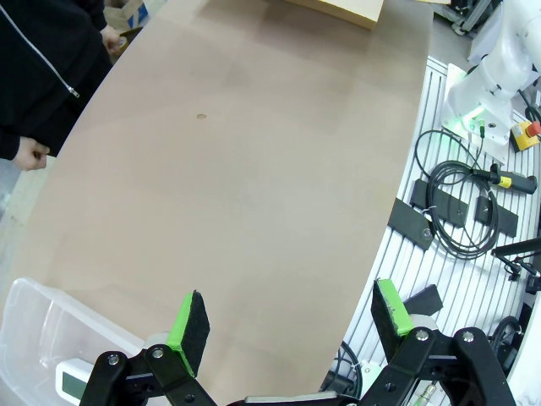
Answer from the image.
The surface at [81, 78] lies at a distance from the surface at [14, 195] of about 1204 mm.
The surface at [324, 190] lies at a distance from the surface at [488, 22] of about 1956 mm.
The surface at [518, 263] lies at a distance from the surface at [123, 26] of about 2236 mm.
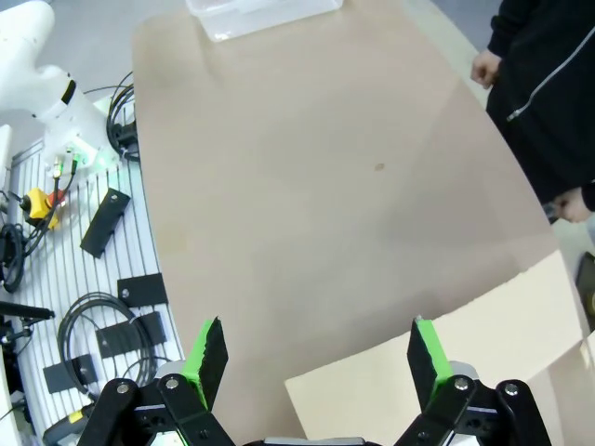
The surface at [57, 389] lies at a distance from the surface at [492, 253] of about 862 mm.
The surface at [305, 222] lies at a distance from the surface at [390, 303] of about 161 mm.
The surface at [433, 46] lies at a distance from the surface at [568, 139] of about 316 mm.
